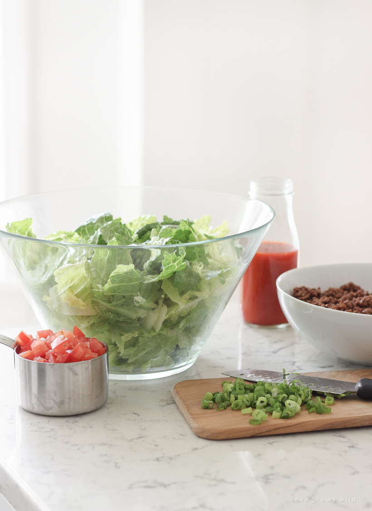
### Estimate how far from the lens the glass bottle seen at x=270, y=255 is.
91.7 centimetres

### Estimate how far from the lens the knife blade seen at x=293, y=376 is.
75.4 centimetres

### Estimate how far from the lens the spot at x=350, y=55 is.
125.5 centimetres

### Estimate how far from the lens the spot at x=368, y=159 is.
124.6 centimetres

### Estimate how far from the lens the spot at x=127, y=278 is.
70.1 centimetres

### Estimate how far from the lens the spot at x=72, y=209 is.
92.2 centimetres

